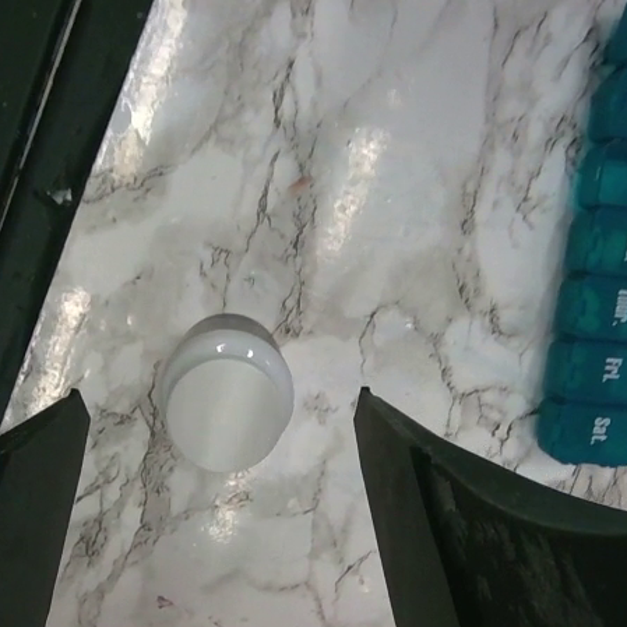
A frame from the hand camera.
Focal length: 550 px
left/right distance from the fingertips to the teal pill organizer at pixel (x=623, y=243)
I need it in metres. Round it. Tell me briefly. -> Approximately 0.17 m right.
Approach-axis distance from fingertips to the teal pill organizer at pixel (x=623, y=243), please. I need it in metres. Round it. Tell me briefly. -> I'd say 0.10 m.
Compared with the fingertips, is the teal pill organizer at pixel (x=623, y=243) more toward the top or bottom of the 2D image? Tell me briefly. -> The teal pill organizer at pixel (x=623, y=243) is nearer the top of the 2D image than the fingertips.
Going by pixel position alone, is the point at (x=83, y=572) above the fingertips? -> No.
